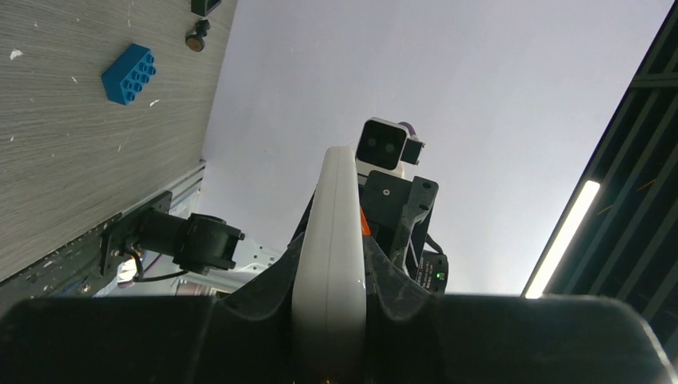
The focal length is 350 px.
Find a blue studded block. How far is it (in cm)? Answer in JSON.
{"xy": [129, 74], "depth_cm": 35.6}
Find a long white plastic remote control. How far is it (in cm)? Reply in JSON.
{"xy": [336, 208], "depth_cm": 10.3}
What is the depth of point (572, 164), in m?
0.88
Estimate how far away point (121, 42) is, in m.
0.36
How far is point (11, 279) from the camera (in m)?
0.30
